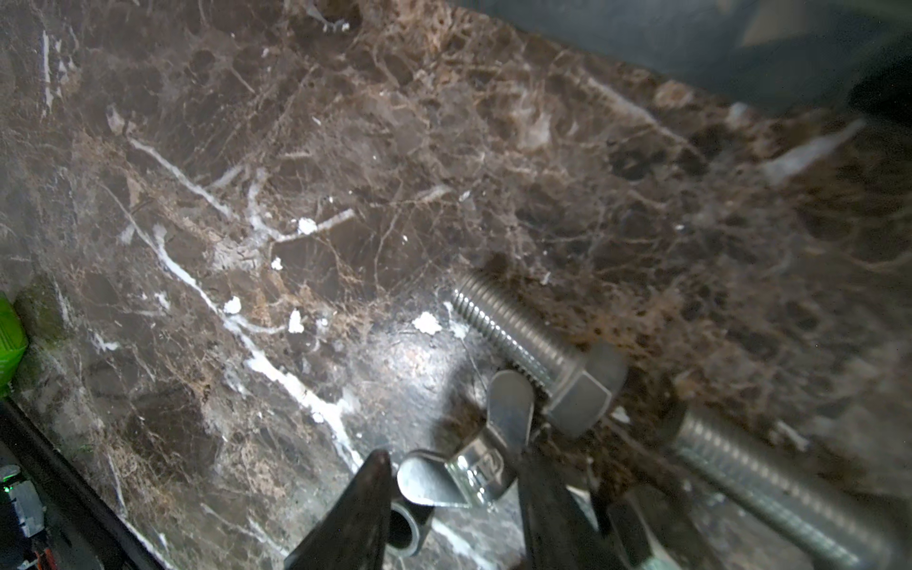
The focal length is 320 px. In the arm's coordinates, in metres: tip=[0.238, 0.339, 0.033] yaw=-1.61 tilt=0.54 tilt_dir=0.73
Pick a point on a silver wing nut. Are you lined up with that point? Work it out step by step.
Silver wing nut: pixel (508, 404)
Spot straight below the gripper: (463, 447)
Offset right in the image ≈ 0.014 m
Offset up in the image ≈ 0.013 m
Image right, in the arm's axes = (cos(yaw), sin(yaw)) = (cos(-1.61), sin(-1.61)) = (-0.039, -0.999)
Image up, in the arm's axes = (-sin(yaw), cos(yaw)) = (0.999, -0.039)
Move = offset right × image right + offset up × image up = 0.014 × (-0.039, -0.999) + 0.013 × (0.999, -0.039) = (0.012, -0.014) m
Goal = tip + move = (0.238, 0.339) + (0.012, -0.014) = (0.250, 0.325) m
Length of the move = √(0.012² + (-0.014)²) = 0.018 m
Lined up (within 0.02 m)? 0.018 < 0.02, so yes
